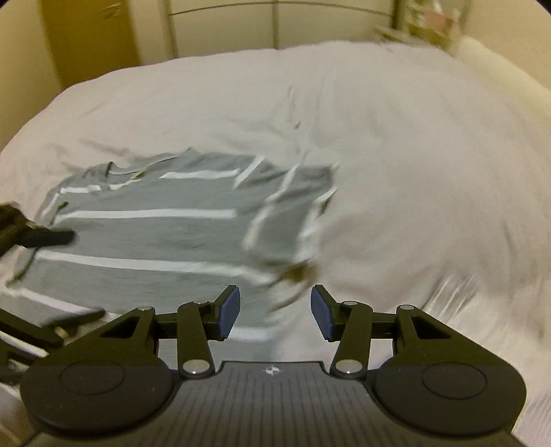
depth reading for point (189, 227) = 0.335 m
camera depth of point (316, 388) = 0.050 m
closest to lens, point (314, 268) or point (172, 155) = point (314, 268)
point (239, 53)/point (234, 212) closer to camera = point (234, 212)
distance from camera to point (340, 192) = 0.319 m
straight-line distance point (239, 53) to point (172, 155) = 0.602 m
